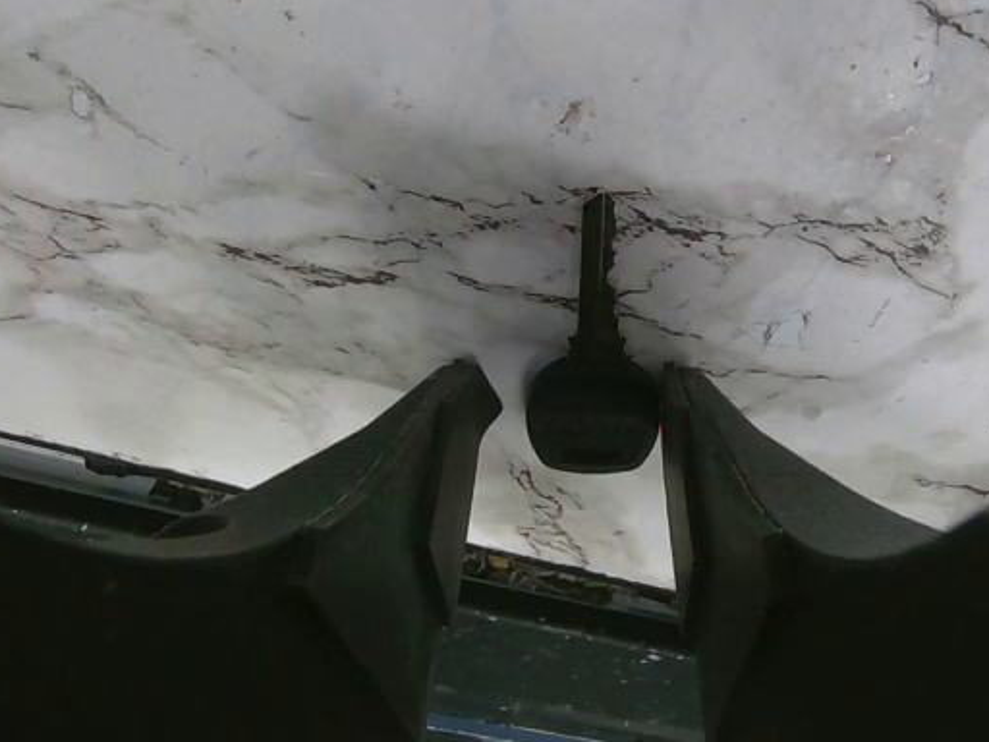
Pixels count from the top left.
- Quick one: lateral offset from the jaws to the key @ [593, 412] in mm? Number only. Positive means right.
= 5
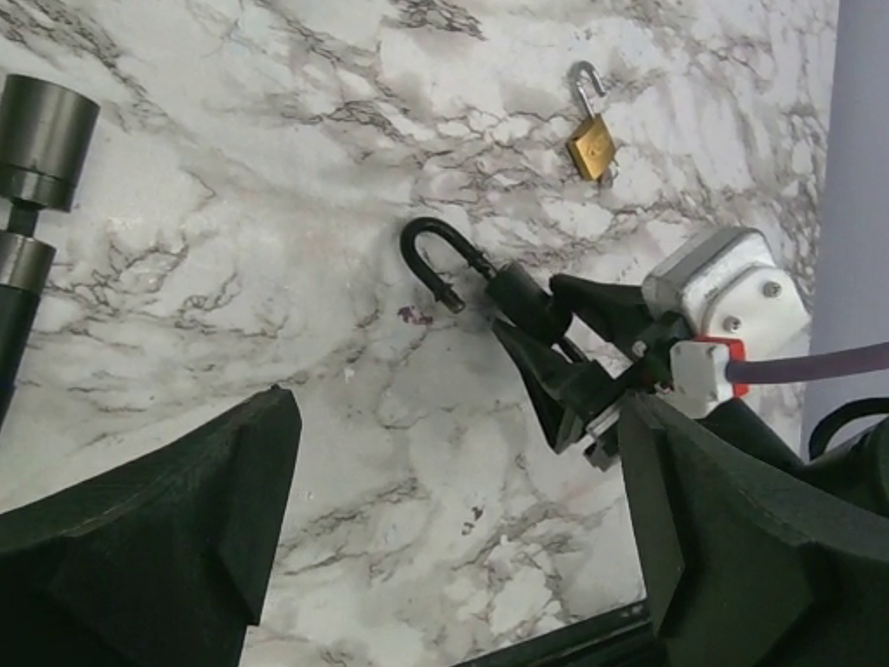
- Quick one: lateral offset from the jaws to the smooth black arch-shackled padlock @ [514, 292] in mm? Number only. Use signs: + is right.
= 21
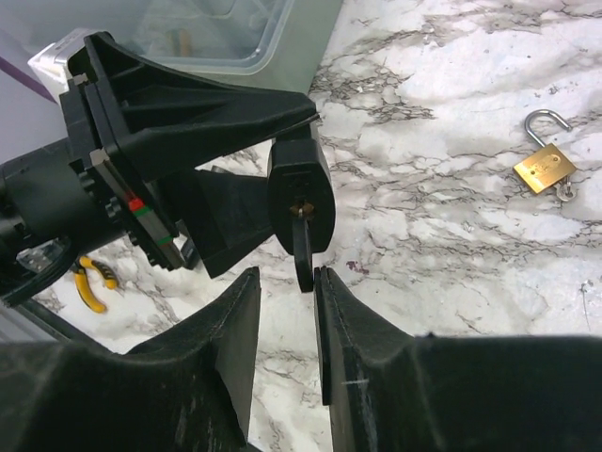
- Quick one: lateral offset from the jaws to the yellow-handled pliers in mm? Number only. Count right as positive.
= -255
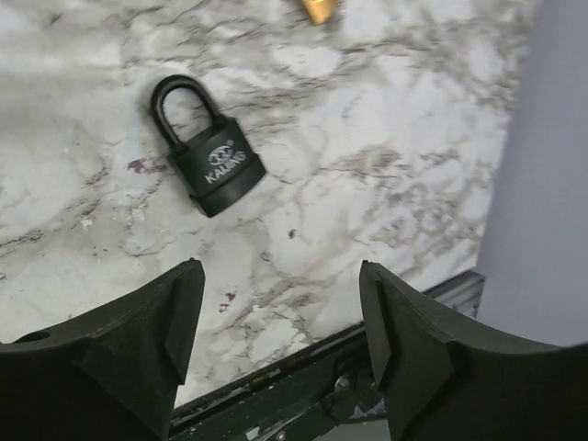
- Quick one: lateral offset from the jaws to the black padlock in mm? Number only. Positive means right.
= -46
